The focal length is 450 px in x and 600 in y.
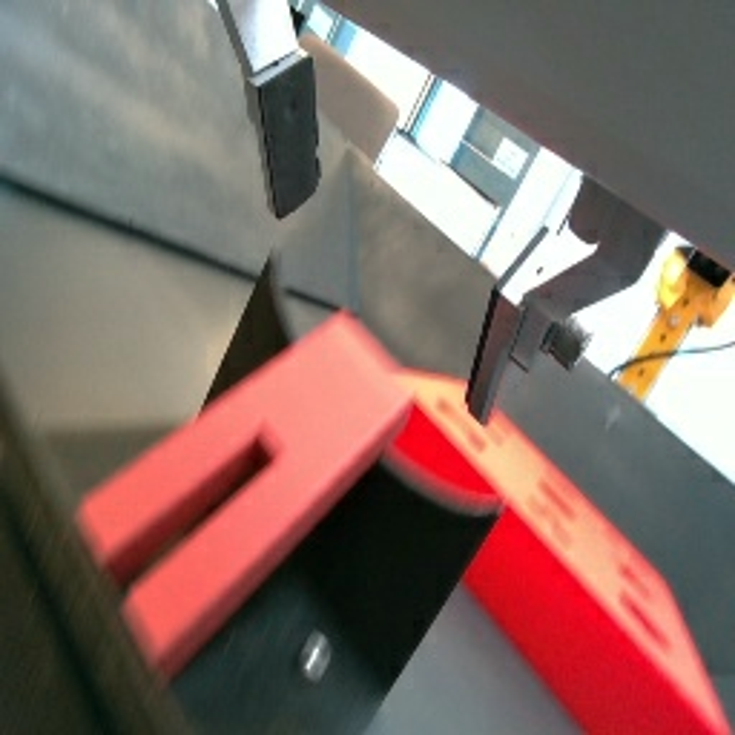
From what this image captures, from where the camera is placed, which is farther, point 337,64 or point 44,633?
point 337,64

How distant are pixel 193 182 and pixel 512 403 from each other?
406mm

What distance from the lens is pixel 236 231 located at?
0.423m

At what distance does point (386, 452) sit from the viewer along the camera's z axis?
0.538 feet

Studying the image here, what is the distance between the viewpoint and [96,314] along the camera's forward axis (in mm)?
226

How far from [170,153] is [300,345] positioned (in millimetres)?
269

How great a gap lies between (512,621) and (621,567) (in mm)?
130

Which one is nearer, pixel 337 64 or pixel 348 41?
pixel 337 64

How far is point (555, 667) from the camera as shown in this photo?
0.250 metres

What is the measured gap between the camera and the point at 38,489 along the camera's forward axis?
9.4cm

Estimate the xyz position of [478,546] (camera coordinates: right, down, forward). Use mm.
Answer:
(40, 45, 150)

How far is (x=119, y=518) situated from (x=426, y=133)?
290.8cm

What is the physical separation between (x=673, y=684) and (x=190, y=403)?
267 mm

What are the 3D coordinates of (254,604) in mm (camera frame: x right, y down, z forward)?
(-36, 60, 151)

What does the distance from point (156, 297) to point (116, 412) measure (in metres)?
0.113

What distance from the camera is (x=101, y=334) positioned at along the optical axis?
0.712 ft

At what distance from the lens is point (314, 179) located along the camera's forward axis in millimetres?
167

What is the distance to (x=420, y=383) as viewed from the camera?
0.340 meters

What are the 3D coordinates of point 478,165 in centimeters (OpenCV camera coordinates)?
(67.7, -86.6, 254.6)

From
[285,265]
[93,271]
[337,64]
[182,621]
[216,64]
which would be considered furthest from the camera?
[337,64]

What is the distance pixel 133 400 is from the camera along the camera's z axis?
19.8 cm

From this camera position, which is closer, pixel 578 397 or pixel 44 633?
pixel 44 633

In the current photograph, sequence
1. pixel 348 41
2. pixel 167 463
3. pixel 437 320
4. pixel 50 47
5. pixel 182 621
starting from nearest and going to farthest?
pixel 182 621 < pixel 167 463 < pixel 50 47 < pixel 437 320 < pixel 348 41
